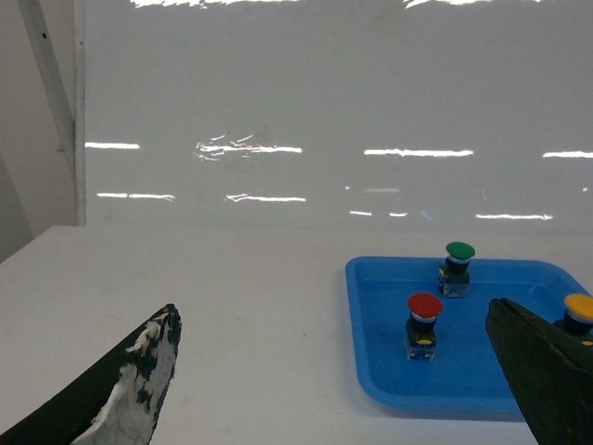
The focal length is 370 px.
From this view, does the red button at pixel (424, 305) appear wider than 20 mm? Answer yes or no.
Yes
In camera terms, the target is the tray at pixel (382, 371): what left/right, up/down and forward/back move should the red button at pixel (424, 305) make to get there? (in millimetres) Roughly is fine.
44 mm left, 77 mm down and 12 mm forward
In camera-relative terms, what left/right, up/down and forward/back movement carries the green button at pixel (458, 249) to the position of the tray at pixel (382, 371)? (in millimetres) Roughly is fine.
124 mm left, 133 mm down and 91 mm back
